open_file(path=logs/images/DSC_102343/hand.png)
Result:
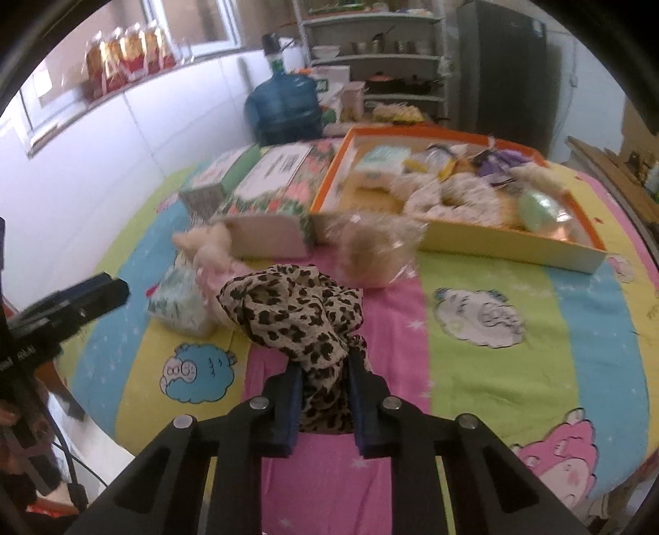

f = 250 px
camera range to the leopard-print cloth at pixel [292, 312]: 10.3 centimetres
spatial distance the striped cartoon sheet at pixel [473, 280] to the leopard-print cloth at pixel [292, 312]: 14.9 centimetres
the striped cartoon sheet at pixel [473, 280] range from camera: 17.5 centimetres
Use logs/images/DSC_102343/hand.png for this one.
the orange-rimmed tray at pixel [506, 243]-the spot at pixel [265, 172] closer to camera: the orange-rimmed tray at pixel [506, 243]
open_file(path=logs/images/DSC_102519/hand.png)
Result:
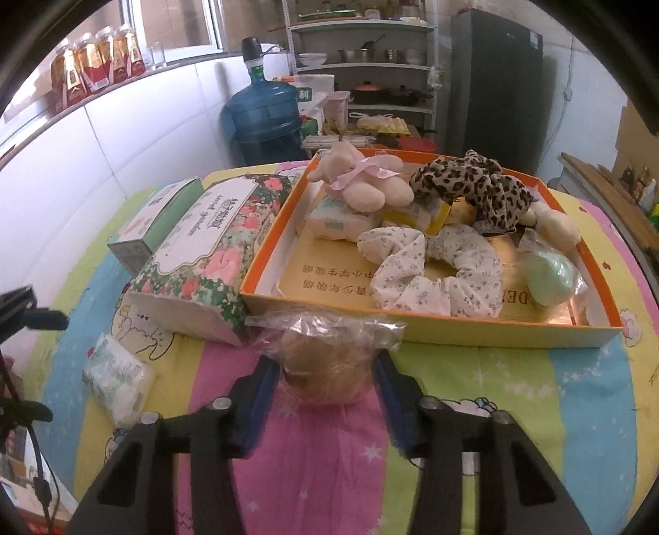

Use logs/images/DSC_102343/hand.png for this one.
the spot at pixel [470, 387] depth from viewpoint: 13.2 centimetres
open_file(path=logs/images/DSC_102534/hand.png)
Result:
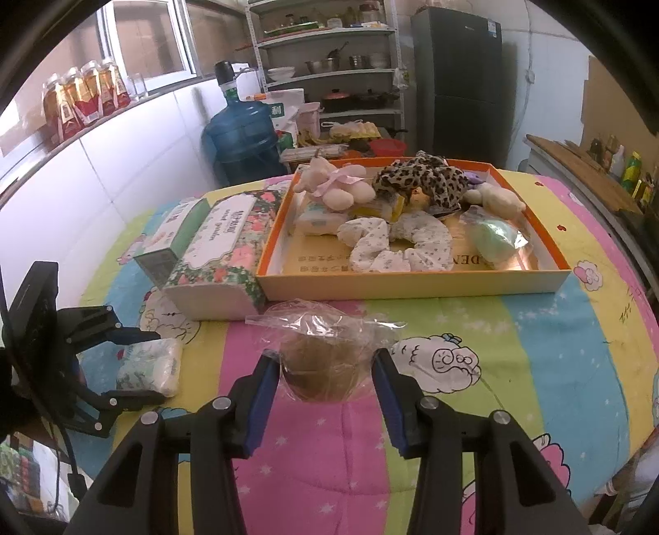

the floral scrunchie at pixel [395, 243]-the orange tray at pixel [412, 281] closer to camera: the orange tray
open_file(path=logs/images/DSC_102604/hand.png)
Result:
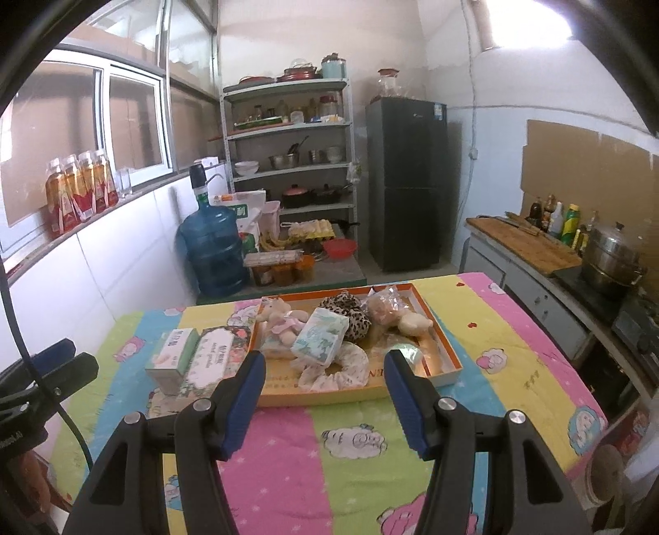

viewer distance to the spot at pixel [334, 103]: 176.8 centimetres
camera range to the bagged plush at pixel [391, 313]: 36.8 centimetres
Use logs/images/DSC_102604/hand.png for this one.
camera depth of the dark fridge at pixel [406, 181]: 177.8 centimetres
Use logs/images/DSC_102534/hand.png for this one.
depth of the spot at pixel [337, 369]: 10.7 centimetres
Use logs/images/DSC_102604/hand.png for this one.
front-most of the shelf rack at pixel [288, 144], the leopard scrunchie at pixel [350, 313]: the leopard scrunchie
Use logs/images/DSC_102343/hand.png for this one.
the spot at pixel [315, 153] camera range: 23.1 centimetres
